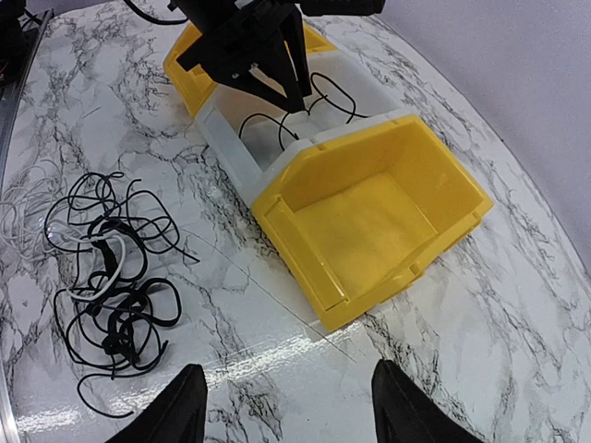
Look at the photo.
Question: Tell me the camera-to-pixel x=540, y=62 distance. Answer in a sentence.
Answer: The estimated depth of pixel x=540, y=62 from the camera is 344 millimeters.

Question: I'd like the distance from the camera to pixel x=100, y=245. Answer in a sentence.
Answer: Pixel x=100, y=245 is at a depth of 218 millimeters.

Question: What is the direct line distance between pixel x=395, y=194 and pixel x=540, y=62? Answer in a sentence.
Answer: The direct distance between pixel x=395, y=194 and pixel x=540, y=62 works out to 353 millimeters.

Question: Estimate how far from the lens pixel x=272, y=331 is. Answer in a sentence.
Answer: Looking through the camera, pixel x=272, y=331 is about 241 millimeters away.

